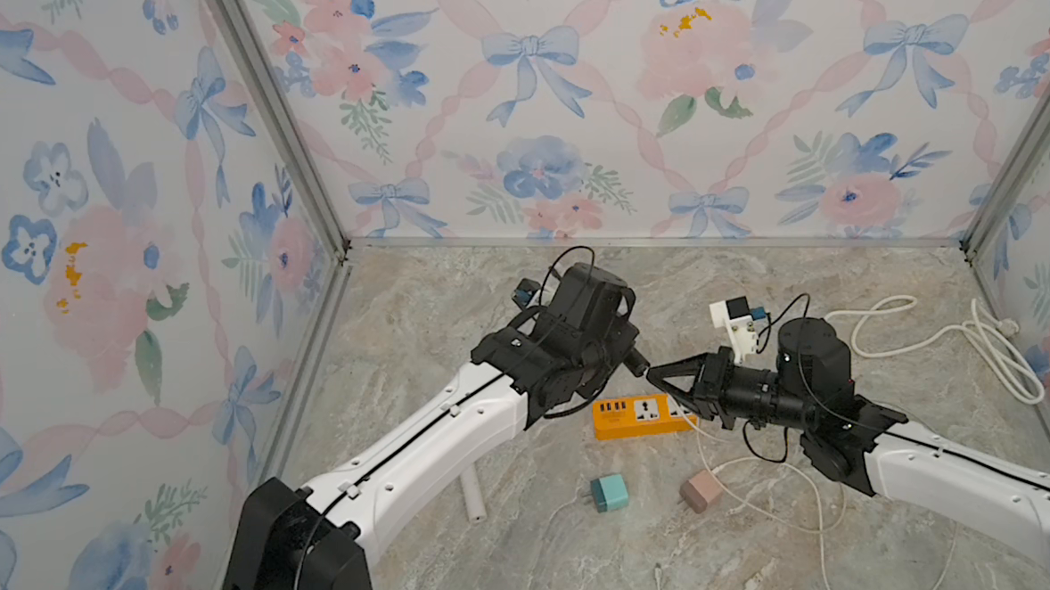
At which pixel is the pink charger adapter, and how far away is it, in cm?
(698, 493), 90.6 cm
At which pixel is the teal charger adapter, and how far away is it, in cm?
(610, 492), 90.4 cm
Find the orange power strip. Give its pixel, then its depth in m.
(646, 416), 0.973 m
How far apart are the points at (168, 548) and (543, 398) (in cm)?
56.8
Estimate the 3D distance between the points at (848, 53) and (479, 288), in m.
0.699
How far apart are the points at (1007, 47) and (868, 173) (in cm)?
26.9
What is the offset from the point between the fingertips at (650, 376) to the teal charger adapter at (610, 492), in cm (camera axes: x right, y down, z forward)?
-4.9, 16.8, 11.3
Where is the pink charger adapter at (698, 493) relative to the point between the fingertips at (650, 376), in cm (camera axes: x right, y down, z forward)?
7.1, 17.0, 11.5
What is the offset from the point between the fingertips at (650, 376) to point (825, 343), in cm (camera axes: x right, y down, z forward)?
16.3, -4.6, -14.5
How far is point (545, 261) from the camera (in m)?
1.214
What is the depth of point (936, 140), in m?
1.099
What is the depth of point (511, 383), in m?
0.555
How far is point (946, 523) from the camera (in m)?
0.899
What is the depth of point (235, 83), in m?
0.956
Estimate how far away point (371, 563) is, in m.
0.447
